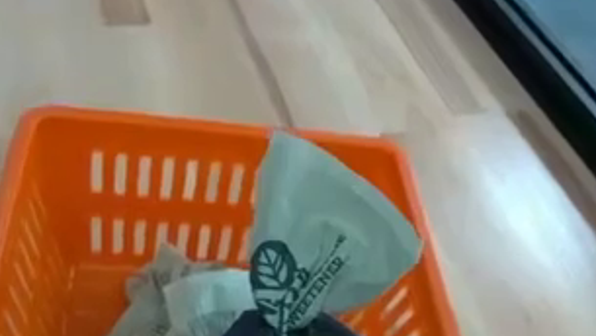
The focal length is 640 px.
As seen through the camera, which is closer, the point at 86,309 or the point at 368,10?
the point at 86,309

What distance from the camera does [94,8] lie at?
312 mm

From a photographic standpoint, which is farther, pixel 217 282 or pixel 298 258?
pixel 217 282

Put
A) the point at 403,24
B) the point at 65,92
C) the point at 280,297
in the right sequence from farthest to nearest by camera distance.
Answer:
the point at 403,24, the point at 65,92, the point at 280,297

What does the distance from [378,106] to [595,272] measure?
117 mm

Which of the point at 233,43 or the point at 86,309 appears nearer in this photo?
the point at 86,309

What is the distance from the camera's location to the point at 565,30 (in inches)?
92.46

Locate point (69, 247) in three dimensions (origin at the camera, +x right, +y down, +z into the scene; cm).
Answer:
(-7.3, 2.5, 19.6)

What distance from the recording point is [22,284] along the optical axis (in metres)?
0.153

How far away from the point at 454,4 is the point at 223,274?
0.279 m

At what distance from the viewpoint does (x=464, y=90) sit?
0.333 metres

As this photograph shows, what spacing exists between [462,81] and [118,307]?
0.717 feet

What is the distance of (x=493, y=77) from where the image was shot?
34.8 centimetres

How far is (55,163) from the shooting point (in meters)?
0.179

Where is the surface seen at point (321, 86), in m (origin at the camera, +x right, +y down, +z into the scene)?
(0.010, -0.038, 0.309)

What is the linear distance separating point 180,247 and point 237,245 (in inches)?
0.74

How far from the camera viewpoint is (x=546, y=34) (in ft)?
1.166

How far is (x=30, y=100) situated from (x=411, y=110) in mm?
171

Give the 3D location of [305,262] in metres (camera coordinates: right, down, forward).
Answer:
(0.001, 0.016, 0.108)

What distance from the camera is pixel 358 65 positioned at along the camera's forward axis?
328mm

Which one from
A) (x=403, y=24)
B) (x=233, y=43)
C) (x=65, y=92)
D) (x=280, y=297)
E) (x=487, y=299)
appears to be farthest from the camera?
(x=403, y=24)

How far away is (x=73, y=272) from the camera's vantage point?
200 mm

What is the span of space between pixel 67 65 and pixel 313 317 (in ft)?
0.706
